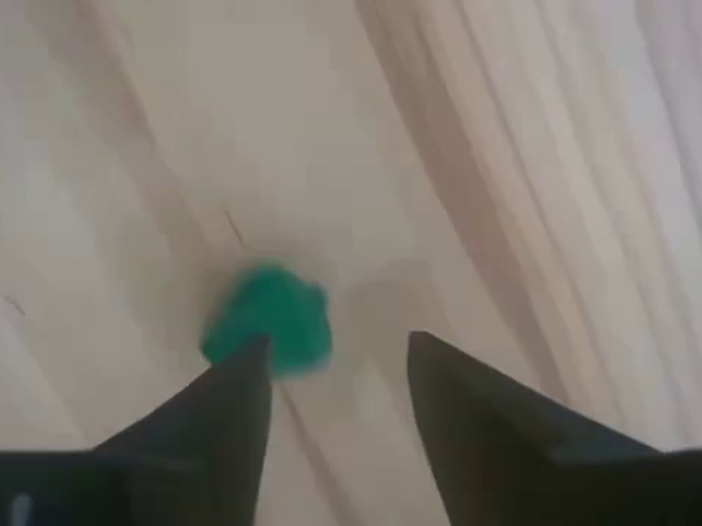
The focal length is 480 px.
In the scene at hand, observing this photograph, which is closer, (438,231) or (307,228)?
(307,228)

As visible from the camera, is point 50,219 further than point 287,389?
No

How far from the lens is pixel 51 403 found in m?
0.200

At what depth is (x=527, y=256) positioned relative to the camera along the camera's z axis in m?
0.266

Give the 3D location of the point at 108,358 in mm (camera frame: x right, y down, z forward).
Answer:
(-111, 44, 206)

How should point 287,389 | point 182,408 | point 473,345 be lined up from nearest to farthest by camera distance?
point 182,408 < point 287,389 < point 473,345

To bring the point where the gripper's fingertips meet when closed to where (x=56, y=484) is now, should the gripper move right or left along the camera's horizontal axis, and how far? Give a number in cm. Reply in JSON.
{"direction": "left", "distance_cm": 2.1}

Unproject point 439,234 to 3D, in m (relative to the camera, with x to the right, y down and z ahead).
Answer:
(0.044, -0.014, 0.249)

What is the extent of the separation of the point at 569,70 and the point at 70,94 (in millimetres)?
246

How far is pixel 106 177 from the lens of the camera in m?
0.199

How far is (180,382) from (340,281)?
0.090m

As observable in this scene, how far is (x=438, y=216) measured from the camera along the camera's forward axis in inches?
9.75

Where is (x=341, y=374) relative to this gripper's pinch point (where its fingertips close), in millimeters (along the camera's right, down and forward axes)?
(-4, 37, 131)

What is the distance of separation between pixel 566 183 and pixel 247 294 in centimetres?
18.2

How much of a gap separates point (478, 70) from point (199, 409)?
0.762 ft

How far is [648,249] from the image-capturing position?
28.9 centimetres

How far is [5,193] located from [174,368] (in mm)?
106

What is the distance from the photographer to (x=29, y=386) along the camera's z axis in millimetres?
197

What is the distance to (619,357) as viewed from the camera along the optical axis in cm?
29.1

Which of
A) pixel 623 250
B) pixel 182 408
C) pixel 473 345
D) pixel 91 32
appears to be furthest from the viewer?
pixel 623 250

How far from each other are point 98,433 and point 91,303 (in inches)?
2.41

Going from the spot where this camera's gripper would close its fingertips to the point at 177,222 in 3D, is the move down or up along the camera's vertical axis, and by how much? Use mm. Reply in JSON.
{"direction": "up", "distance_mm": 38}

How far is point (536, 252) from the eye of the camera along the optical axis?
26.7 cm

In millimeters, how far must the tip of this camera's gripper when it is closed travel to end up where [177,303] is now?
130

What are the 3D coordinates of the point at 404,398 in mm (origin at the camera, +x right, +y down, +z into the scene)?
(27, 71, 252)

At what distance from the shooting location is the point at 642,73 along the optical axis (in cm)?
27.6

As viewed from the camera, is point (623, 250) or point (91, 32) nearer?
point (91, 32)
